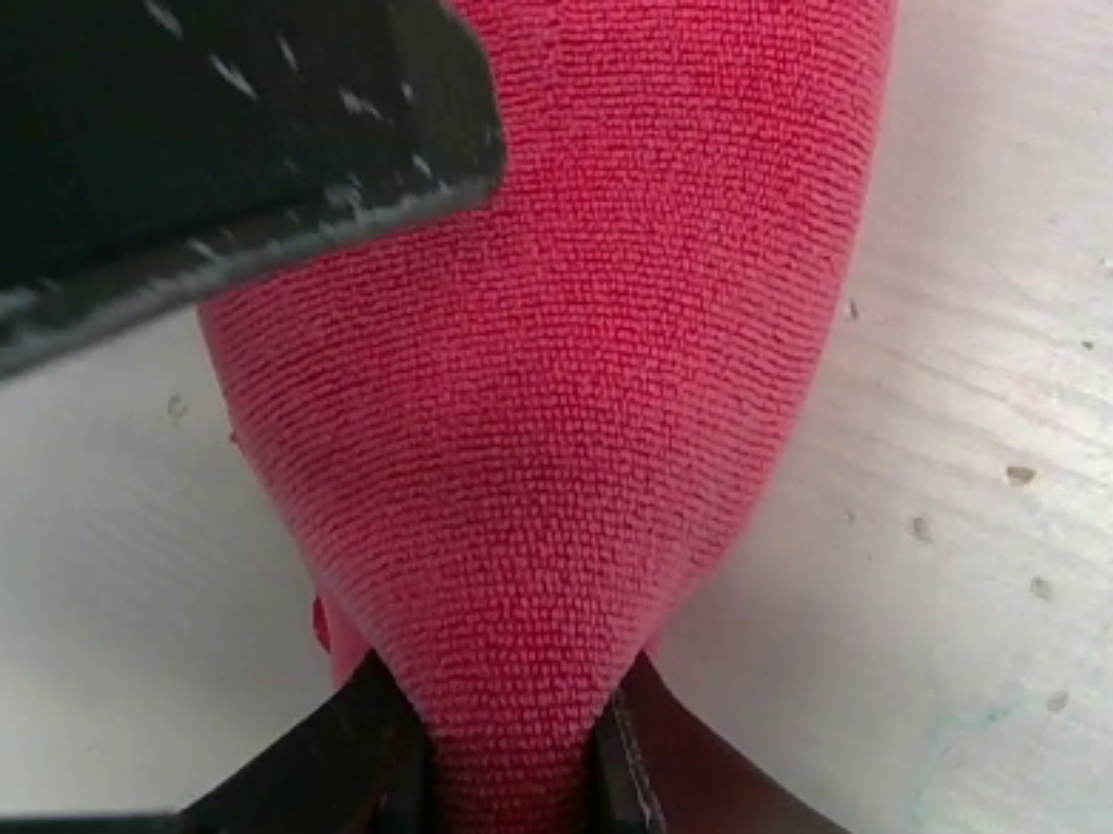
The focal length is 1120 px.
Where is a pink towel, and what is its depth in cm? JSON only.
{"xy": [516, 414], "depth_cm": 10.9}
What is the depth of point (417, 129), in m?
0.083
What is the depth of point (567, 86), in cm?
11.7
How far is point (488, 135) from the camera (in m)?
0.092
